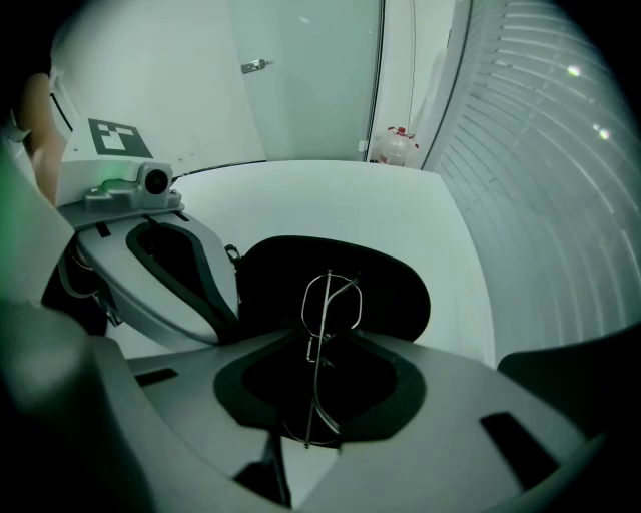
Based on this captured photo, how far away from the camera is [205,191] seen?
0.837 ft

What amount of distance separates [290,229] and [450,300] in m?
0.207

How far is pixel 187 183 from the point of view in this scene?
0.286 metres

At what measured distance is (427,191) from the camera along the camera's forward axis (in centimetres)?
20.8

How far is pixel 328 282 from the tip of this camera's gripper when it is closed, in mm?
42

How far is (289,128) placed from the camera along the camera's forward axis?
0.918 metres

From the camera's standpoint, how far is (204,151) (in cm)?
108.7

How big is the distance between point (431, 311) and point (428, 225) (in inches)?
4.49

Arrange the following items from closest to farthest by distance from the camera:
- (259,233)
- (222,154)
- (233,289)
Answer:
1. (233,289)
2. (259,233)
3. (222,154)

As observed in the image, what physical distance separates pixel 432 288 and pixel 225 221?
0.291 meters

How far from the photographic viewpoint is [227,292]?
0.084m

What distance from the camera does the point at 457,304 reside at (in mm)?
130

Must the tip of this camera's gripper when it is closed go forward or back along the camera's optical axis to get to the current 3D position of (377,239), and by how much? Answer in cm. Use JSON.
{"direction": "forward", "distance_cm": 6.7}

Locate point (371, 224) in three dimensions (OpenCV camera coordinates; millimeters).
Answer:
(64, -41, 183)

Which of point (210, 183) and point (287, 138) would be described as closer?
point (210, 183)

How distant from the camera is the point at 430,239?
16.8 centimetres

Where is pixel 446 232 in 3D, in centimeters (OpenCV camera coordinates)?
(17.3, -3.4, 17.1)

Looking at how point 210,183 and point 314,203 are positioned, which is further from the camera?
point 210,183

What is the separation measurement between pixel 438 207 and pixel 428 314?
170 mm

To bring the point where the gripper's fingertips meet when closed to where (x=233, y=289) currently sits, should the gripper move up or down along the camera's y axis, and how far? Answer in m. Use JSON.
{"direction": "up", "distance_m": 0.032}

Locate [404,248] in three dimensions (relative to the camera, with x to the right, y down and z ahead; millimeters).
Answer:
(99, -10, 166)

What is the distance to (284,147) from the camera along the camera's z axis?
3.472 feet

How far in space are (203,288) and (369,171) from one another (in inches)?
10.94

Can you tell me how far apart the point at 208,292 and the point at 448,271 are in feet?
0.754

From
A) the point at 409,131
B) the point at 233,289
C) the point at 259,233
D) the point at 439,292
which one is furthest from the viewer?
the point at 409,131

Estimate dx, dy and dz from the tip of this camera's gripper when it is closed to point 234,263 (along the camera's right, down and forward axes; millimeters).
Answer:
(-96, -46, 60)
